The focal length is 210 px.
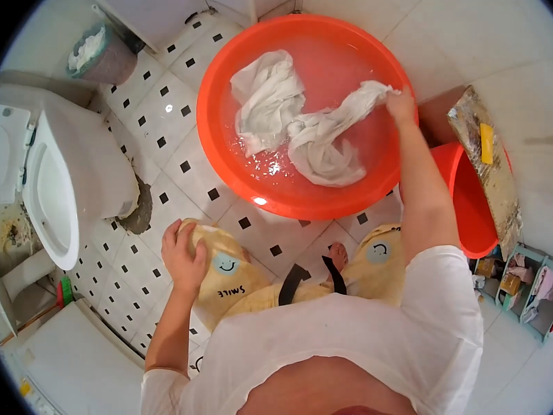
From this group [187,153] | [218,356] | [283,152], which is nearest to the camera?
[218,356]

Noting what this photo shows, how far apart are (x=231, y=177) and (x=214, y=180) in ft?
0.56

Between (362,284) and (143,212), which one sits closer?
(362,284)

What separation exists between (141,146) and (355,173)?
0.82 meters

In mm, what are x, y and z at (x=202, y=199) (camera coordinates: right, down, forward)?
(-267, -30, 734)

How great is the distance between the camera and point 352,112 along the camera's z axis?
22.77 inches

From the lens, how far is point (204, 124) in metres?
0.56

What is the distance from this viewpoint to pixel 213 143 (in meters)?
0.57

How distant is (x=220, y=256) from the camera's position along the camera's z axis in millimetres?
420

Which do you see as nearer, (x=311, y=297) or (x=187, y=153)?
(x=311, y=297)

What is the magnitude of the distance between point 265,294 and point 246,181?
35.4 cm

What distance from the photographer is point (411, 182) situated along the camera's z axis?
0.30 metres

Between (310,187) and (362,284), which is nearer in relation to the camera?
(362,284)

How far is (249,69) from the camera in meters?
0.59

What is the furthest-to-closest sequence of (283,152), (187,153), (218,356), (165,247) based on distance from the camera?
1. (187,153)
2. (283,152)
3. (165,247)
4. (218,356)

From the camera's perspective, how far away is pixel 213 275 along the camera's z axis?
0.40 meters

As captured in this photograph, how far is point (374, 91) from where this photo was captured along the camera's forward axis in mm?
541

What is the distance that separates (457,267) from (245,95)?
698 mm

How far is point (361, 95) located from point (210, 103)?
46.1 centimetres

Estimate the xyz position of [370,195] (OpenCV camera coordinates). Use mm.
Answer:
(311, -43, 660)

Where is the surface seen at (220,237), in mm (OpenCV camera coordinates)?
(-122, 63, 447)

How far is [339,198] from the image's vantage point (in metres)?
0.65

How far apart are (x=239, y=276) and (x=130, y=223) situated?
64.3 centimetres
